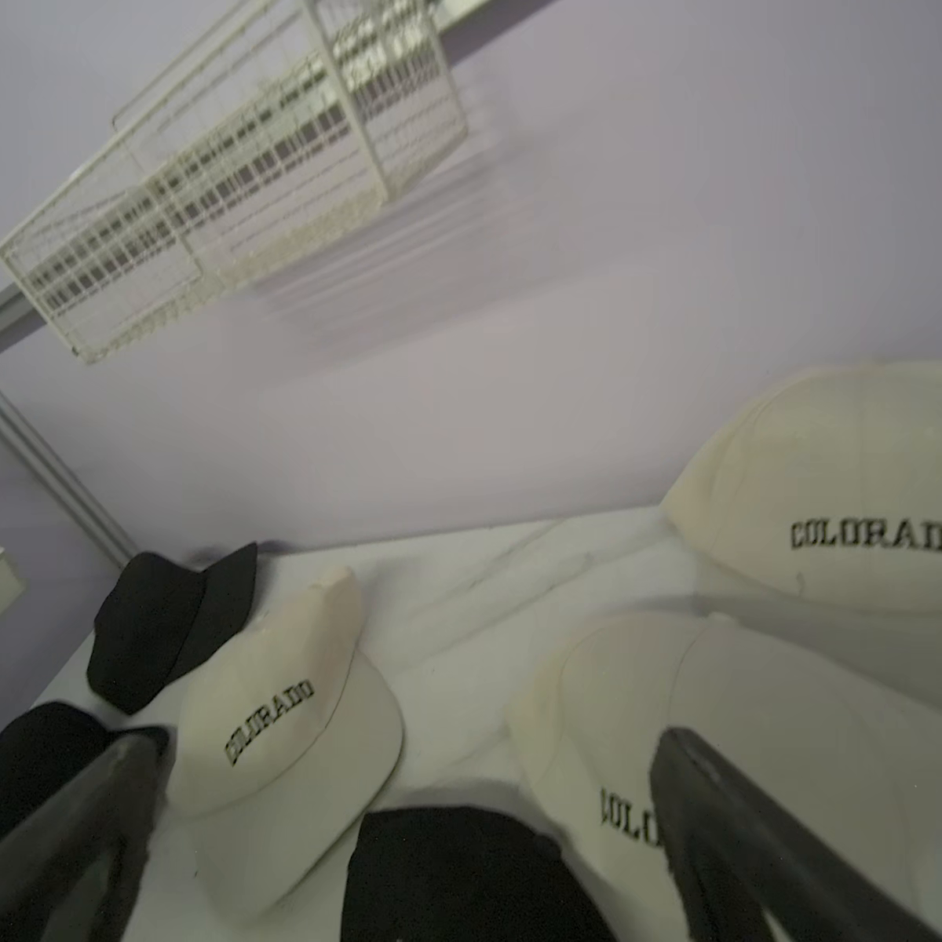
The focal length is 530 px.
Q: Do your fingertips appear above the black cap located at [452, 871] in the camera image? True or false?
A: True
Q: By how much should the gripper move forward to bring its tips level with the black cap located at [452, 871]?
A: 97 millimetres
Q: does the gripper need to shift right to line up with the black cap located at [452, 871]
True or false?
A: True
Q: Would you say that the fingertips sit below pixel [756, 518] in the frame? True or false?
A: True
